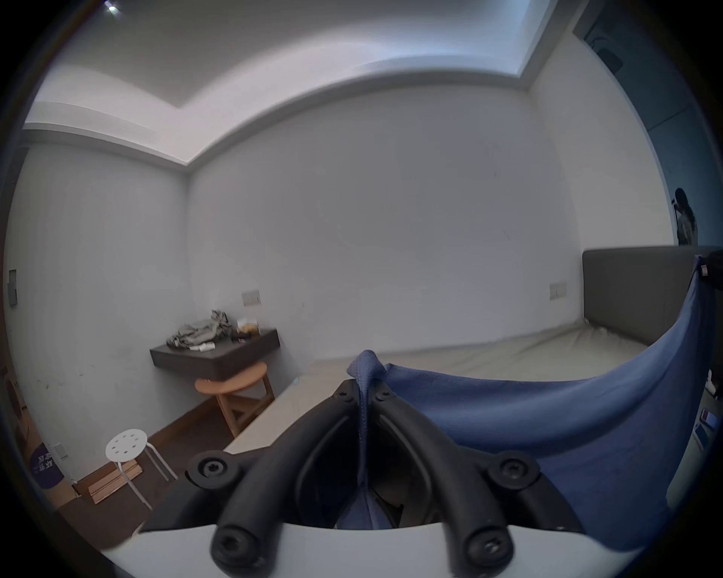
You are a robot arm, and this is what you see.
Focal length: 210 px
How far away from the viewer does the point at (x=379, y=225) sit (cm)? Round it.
126 centimeters

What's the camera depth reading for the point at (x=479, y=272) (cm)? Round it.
117 centimeters

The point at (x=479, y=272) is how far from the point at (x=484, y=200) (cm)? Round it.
46 centimeters

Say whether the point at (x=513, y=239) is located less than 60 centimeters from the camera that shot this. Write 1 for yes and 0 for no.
0

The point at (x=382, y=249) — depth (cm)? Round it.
127 centimeters

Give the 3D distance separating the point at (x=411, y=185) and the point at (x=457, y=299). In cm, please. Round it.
75 centimeters

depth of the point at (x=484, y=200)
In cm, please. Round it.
111 centimeters

